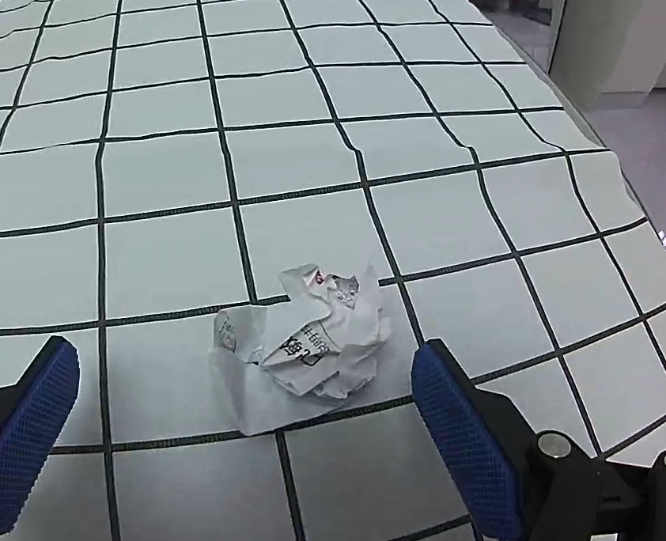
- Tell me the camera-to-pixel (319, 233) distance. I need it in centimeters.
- About 16.1 cm
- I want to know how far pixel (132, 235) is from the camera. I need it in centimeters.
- About 15.1 cm
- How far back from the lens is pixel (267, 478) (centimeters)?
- About 11.8 cm
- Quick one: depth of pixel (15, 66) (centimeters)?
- About 19.2 cm
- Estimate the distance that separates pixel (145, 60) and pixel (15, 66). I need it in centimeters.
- About 7.3 cm
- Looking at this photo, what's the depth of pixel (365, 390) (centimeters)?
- About 13.5 cm
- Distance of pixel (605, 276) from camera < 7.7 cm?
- No
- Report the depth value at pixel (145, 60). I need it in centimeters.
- About 20.2 cm
